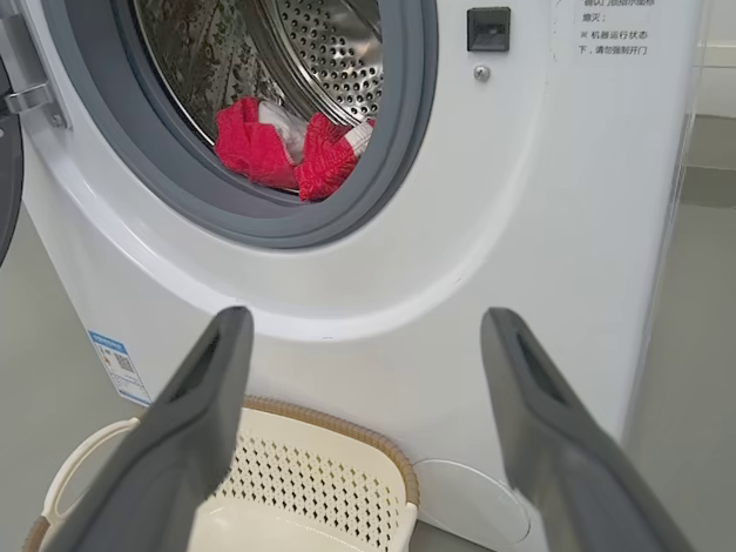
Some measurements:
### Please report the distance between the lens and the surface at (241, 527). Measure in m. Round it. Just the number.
0.60

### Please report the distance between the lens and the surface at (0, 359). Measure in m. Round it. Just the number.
0.88

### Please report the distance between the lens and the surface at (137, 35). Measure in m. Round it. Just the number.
0.50

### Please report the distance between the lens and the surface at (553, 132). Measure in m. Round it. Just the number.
0.30

